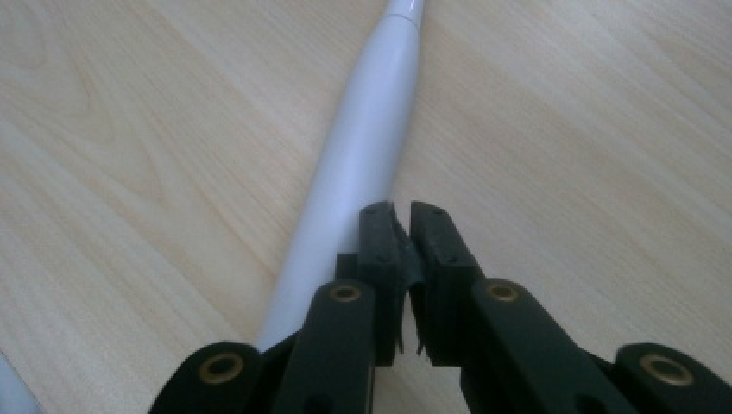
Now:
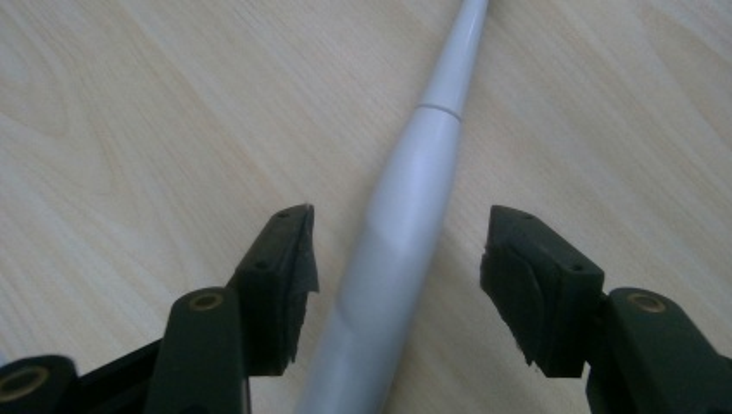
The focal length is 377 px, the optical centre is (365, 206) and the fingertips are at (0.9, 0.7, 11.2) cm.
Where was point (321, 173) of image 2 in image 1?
[295, 90]
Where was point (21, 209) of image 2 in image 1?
out of view
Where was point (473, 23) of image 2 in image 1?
out of view
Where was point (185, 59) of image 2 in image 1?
[167, 4]
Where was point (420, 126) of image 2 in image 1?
[387, 30]
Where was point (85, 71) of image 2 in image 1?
[67, 15]
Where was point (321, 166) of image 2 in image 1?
[295, 84]
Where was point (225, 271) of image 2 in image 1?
[203, 179]
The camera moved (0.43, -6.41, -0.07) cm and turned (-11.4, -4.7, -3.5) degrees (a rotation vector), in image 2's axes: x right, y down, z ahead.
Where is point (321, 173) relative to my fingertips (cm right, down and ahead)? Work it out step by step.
Same point in image 1: (295, 90)
Lens distortion: small
Corrected for the turn = (295, 90) rotated by (11.4, 4.7, 3.5) degrees = (332, 0)
Disparity in y = 0 − 173 = -173 px
Pixels from centre = 0 − 206 = -206 px
Depth = (focal length × move down − pixels from centre × move ahead) / disparity = (377 × (-6.41) − (-206) × (-0.07)) / (-173) = (-2416.57 − 14.42) / (-173) = -2430.99 / (-173) = 14.1 cm
Right of the camera = (x − centre x) × depth / focal length = (321 − 365) × 14.1 / 377 = -1.6 cm
Down from the camera = (y − centre y) × depth / focal length = (173 − 206) × 14.1 / 377 = -1.2 cm
From the fingertips = (right, down, depth) − fingertips = (-1.6, -1.2, 14.1) − (0.9, 0.7, 11.2) = (-2.5, -1.9, 2.9) cm
Between the fingers? no
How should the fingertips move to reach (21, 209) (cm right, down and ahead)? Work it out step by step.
Same point in image 1: out of view, so can't triangulate
Estimated depth ≈ 14.1 cm
Right of the camera = (x − centre x) × depth / focal length = (21 − 365) × 14.1 / 377 = -12.9 cm
Down from the camera = (y − centre y) × depth / focal length = (209 − 206) × 14.1 / 377 = 0.1 cm
From the fingertips = (right, down, depth) − fingertips = (-12.9, 0.1, 14.1) − (0.9, 0.7, 11.2) = (-13.8, -0.6, 2.9) cm
Between the fingers? no
